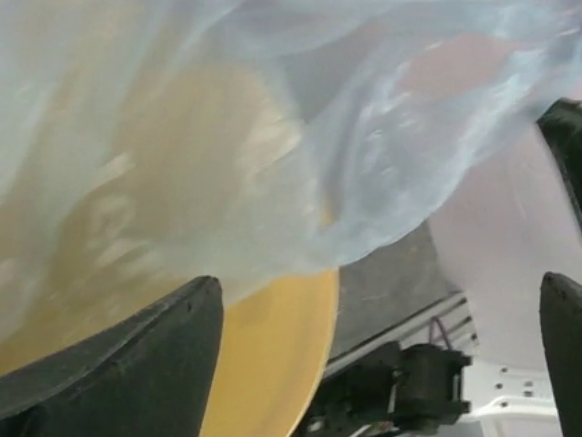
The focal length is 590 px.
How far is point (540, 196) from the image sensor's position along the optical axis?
79.5 centimetres

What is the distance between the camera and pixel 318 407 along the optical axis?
631 millimetres

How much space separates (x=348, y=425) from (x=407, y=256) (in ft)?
0.890

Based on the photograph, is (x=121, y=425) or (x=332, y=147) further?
(x=332, y=147)

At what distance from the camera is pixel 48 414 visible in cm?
7.8

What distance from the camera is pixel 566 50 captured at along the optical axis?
220mm

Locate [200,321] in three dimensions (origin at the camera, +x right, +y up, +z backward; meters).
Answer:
(-0.019, -0.023, -0.136)

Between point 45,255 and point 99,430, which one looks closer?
point 99,430

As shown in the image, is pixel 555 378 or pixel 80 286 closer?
pixel 555 378

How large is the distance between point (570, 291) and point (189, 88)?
225 mm

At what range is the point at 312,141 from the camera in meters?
0.282

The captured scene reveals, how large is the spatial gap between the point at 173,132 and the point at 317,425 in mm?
415

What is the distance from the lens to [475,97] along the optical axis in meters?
0.232

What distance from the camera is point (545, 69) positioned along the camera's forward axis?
8.97 inches

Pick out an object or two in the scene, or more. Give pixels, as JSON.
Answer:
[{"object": "bag", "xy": [207, 62]}]

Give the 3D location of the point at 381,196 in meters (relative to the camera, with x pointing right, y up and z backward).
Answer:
(0.042, 0.010, -0.268)

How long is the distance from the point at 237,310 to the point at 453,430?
23.18 inches

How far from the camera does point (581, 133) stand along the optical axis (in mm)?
244
